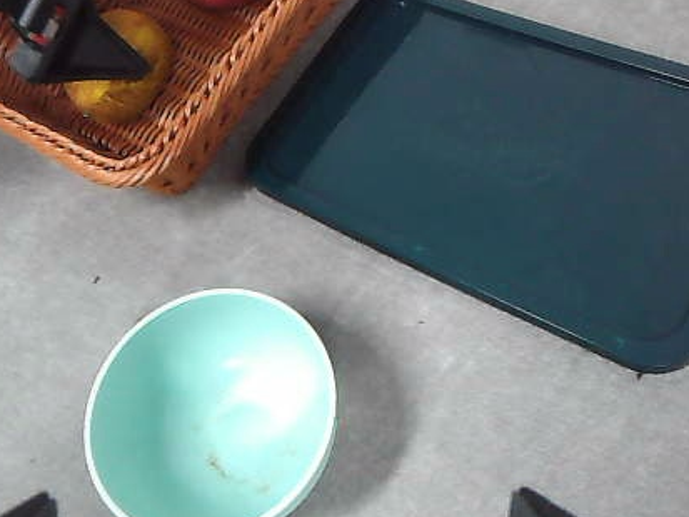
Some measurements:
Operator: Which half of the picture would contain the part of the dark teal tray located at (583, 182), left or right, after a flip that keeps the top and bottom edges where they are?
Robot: left
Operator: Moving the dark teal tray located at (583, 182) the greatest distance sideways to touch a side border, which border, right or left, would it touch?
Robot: left
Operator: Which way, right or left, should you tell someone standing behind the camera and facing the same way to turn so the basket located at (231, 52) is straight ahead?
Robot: left
